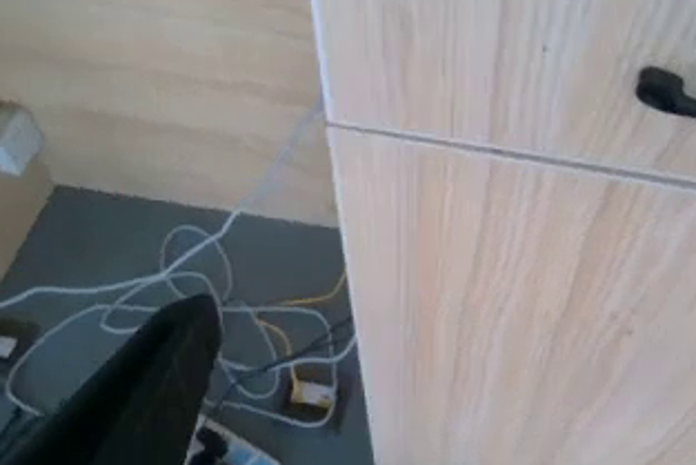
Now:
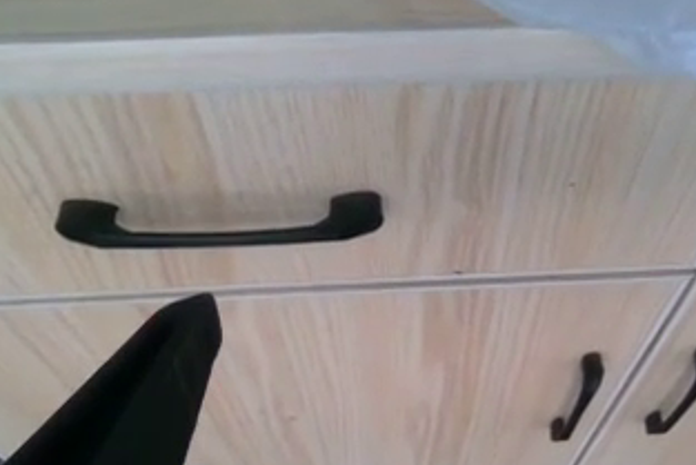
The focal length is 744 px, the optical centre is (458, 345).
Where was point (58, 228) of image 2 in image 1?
[628, 87]
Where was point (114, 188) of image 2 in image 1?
out of view
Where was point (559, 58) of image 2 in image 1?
out of view
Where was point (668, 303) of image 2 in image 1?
out of view
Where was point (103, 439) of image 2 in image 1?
on the gripper
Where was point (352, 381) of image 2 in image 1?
out of view
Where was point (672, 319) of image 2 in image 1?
out of view
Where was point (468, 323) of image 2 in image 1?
out of view
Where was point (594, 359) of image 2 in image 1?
out of view
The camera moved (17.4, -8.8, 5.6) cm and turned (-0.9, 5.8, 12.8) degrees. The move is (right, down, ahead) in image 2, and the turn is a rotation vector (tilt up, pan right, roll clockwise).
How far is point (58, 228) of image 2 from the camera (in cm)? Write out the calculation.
Same point in image 1: (628, 87)
Lens distortion: small
Without the rotation = (628, 87) rotated by (0.9, -5.8, -12.8) degrees = (490, 55)
Parallax in x = 490 - 58 = 432 px
Pixels from centre = 490 - 458 = 32 px
Depth = (focal length × move right - pixels from centre × move ahead) / parallax = (744 × 17.4 - 32 × 5.6) / 432 = (12945.6 - 179.2) / 432 = 12766.4 / 432 = 29.6 cm
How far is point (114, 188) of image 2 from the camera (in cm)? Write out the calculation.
Same point in image 1: out of view, so can't triangulate
Depth ≈ 28.2 cm
